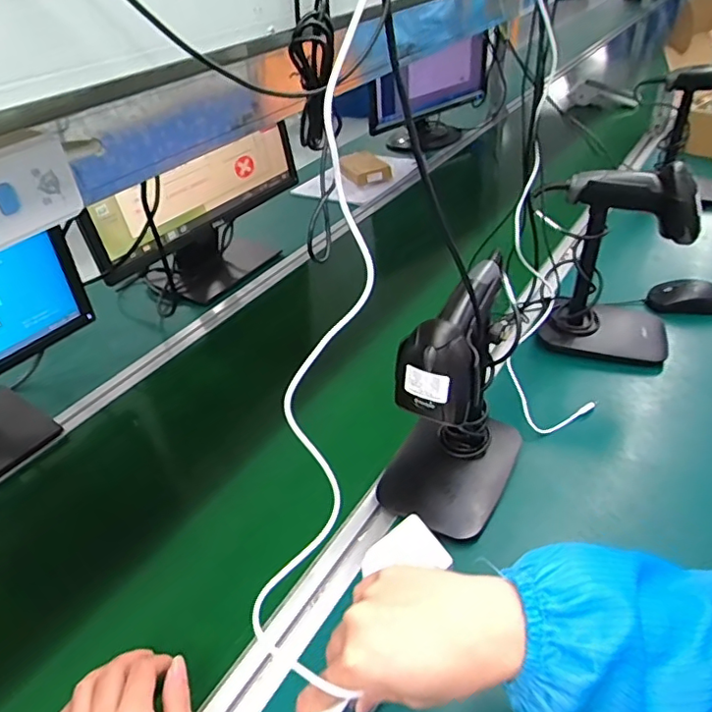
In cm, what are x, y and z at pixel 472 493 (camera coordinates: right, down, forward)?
(12.3, 14.5, 57.9)

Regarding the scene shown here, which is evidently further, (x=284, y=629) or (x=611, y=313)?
(x=611, y=313)

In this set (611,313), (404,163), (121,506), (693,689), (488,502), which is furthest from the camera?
(404,163)

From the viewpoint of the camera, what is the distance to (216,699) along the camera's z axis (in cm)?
49.7

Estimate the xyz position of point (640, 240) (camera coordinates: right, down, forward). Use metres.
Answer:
(0.506, -0.206, 0.995)

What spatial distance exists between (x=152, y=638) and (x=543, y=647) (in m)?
0.844

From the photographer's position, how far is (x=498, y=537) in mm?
553

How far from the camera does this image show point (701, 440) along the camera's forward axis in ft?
2.158

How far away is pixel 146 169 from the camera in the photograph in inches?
17.58

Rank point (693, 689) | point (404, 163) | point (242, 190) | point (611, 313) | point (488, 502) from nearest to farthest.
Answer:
point (693, 689) → point (488, 502) → point (611, 313) → point (242, 190) → point (404, 163)

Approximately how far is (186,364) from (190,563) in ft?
1.179

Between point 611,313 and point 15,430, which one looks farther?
point 611,313

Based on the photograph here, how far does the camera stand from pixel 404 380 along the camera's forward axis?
479 mm

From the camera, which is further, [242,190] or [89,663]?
[242,190]

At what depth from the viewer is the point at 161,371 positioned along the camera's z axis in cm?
96.8

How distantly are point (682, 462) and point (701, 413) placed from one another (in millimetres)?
103

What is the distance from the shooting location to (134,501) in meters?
0.935

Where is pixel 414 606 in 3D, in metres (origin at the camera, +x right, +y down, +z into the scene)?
(0.037, 0.156, 0.340)

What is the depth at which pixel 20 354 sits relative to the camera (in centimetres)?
74.4

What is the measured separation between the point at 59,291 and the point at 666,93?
123.6 cm

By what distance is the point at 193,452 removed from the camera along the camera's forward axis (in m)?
1.013

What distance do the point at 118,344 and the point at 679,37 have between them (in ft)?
4.338

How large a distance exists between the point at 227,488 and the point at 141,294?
406 mm
